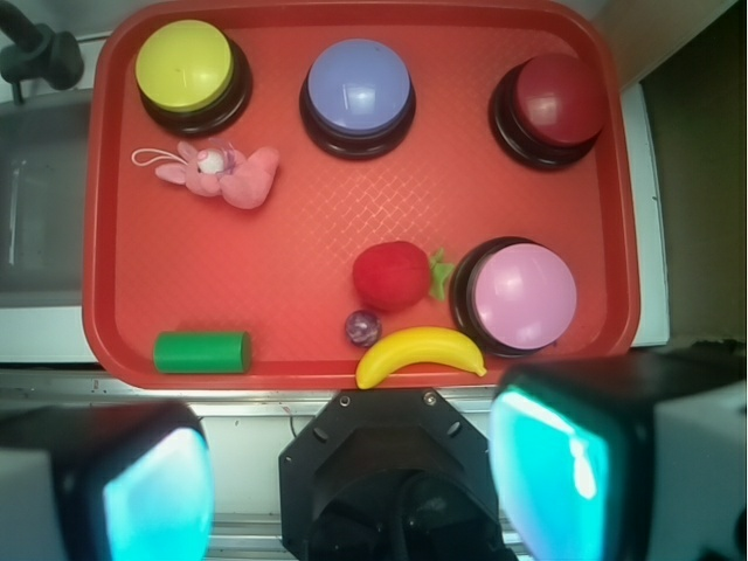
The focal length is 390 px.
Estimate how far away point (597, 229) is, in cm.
29.1
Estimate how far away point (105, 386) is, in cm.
27.8
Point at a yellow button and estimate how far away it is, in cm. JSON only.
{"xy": [187, 69], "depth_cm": 26.4}
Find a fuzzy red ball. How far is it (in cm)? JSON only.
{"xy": [390, 275], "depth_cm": 25.2}
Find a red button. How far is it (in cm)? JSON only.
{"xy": [552, 104], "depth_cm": 25.8}
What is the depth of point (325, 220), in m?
0.29
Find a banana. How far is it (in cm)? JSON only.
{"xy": [420, 351], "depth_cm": 26.4}
